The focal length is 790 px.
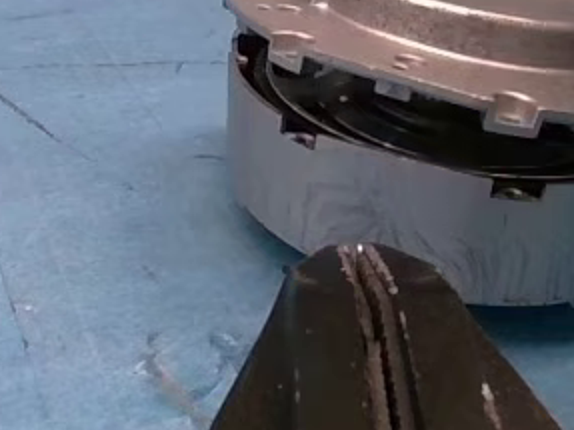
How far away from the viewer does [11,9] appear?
0.266 metres

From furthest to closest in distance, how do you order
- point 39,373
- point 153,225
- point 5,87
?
point 5,87
point 153,225
point 39,373

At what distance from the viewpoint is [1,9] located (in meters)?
0.267

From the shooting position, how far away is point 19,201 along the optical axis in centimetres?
17.0

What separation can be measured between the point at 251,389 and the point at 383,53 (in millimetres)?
79

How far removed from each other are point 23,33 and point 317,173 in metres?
0.152

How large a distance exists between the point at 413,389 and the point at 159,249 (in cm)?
9.6

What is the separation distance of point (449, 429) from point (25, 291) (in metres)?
0.100

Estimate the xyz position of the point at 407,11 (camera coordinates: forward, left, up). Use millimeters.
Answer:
(140, -22, 36)

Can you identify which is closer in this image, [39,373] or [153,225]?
[39,373]

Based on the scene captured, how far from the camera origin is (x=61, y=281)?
14.8cm

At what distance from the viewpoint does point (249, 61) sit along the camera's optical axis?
0.488 feet

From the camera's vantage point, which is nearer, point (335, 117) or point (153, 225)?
point (335, 117)

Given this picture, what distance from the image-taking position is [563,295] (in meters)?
0.137

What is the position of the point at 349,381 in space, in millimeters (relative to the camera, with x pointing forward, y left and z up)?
(71, -6, -15)

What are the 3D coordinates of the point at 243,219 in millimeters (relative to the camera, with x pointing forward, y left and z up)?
(170, 9, -1)

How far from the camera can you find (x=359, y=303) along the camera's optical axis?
0.272 feet

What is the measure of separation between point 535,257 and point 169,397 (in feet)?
0.212

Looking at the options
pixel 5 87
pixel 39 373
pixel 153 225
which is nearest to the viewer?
pixel 39 373

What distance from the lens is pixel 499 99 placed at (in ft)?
0.413

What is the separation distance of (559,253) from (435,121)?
0.100 ft

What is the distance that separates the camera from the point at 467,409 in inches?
2.67

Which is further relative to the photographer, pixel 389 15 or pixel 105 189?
pixel 105 189
